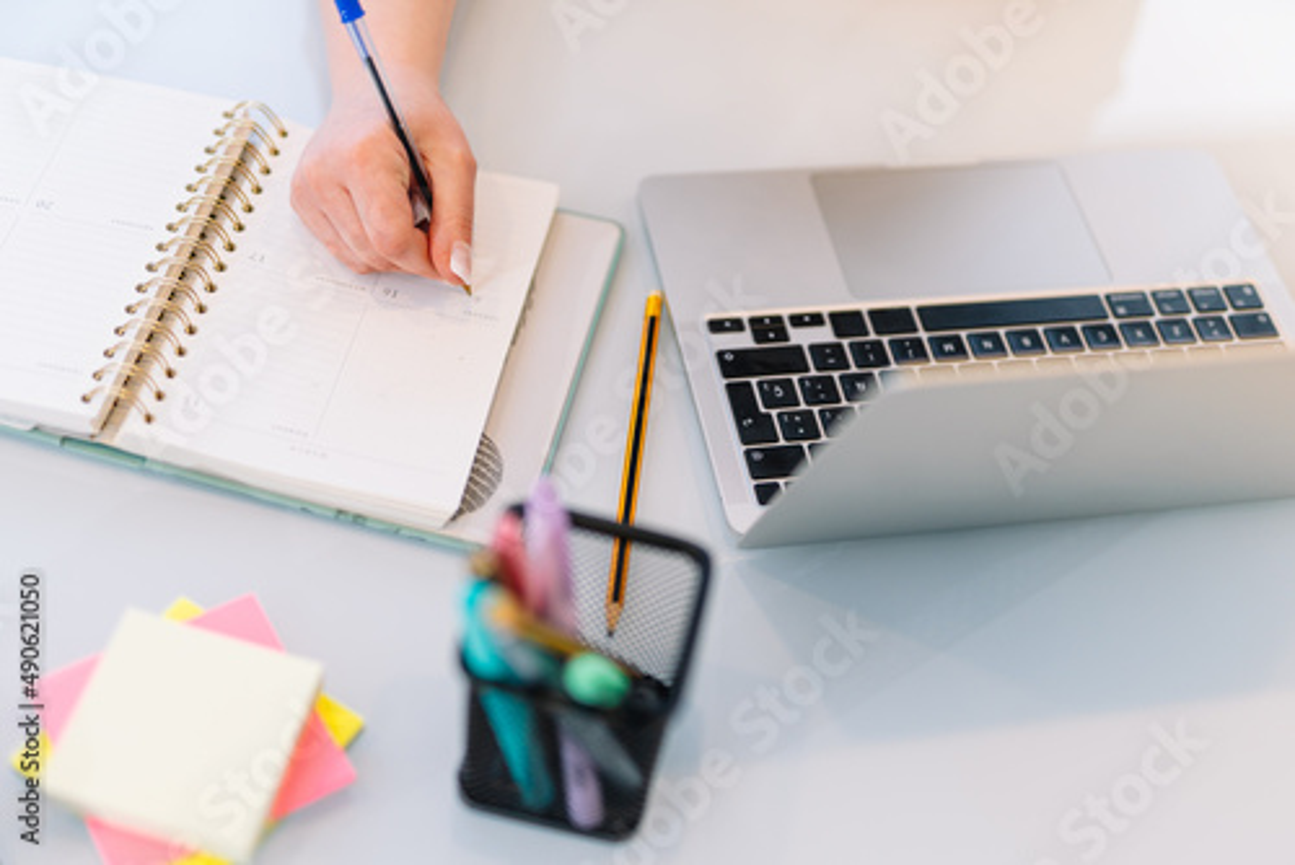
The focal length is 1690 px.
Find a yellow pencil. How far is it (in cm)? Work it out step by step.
Location: (633, 462)
Endpoints: (609, 635), (656, 293)
Apparent size = √((656 - 609)² + (635 - 293)²) = 345 px
True size ≈ 13.2 cm
Distance = focal length × true size / apparent size = 1690 × 13.2 / 345 = 64.7 cm
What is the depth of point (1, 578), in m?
0.646
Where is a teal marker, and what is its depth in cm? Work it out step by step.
Location: (506, 705)
Endpoints: (470, 586), (542, 809)
Apparent size = √((542 - 470)² + (809 - 586)²) = 234 px
True size ≈ 7.8 cm
Distance = focal length × true size / apparent size = 1690 × 7.8 / 234 = 56.3 cm
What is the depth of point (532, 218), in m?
0.750
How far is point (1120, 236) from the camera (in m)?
0.789
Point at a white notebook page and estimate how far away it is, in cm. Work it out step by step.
Location: (348, 361)
Endpoints: (130, 449), (534, 268)
Apparent size = √((534 - 130)² + (449 - 268)²) = 443 px
True size ≈ 18.1 cm
Distance = focal length × true size / apparent size = 1690 × 18.1 / 443 = 69.0 cm
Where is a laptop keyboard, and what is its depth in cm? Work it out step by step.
Location: (946, 345)
Endpoints: (729, 387), (1262, 299)
Apparent size = √((1262 - 729)² + (387 - 299)²) = 540 px
True size ≈ 23.4 cm
Distance = focal length × true size / apparent size = 1690 × 23.4 / 540 = 73.2 cm
